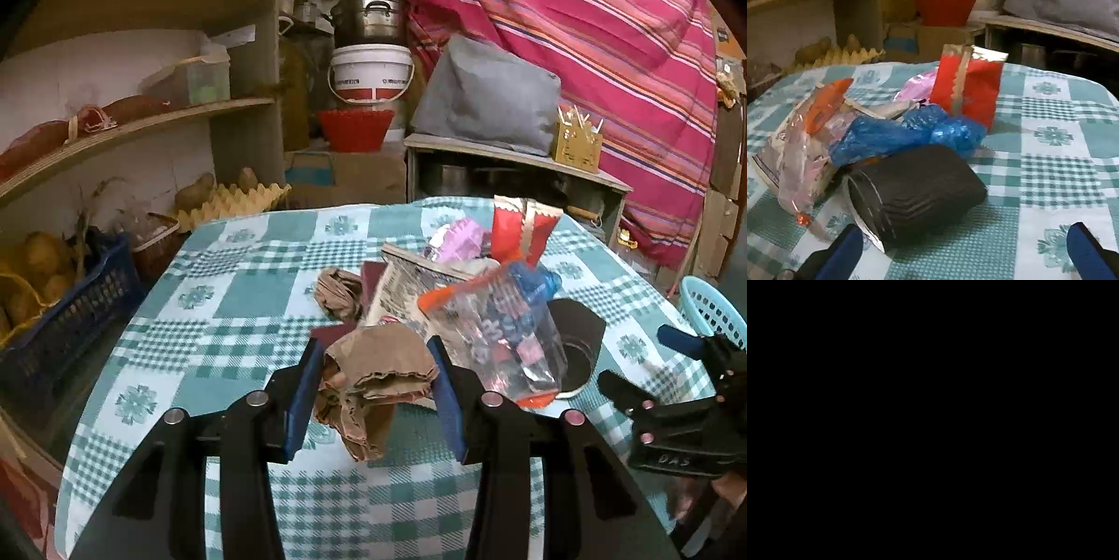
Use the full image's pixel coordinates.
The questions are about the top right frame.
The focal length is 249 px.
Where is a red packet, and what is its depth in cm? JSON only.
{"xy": [968, 89], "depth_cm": 24.1}
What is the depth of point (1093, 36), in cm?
66.8
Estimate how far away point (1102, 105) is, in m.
0.351
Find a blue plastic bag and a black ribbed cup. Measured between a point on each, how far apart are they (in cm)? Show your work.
Blue plastic bag: at (906, 133), depth ≈ 19.4 cm
Black ribbed cup: at (918, 197), depth ≈ 13.9 cm
Difference in the image plane ≈ 4.6 cm
Depth difference = 19.4 − 13.9 = 5.5 cm
Total distance = √(difference in the image plane² + depth difference²) = √(4.6² + 5.5²) = 7.2 cm
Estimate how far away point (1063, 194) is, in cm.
20.3
